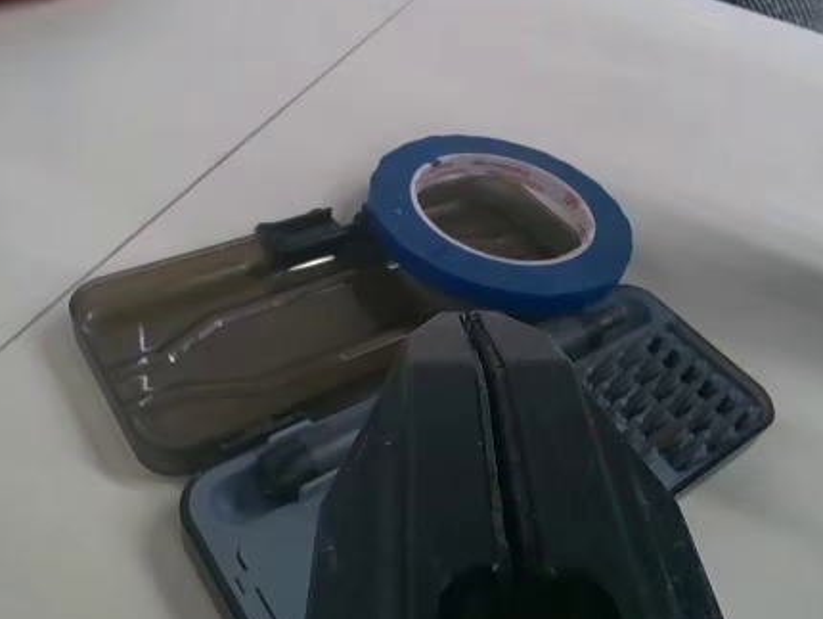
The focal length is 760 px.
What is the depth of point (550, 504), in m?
0.062
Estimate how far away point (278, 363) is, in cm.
26.0
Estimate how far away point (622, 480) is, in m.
0.065
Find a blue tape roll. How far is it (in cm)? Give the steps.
Location: (519, 286)
Endpoints: (370, 182), (624, 267)
Apparent size = √((624 - 370)² + (267 - 182)²) = 268 px
Actual size ≈ 10.8 cm
Depth = focal length × actual size / apparent size = 760 × 10.8 / 268 = 30.6 cm
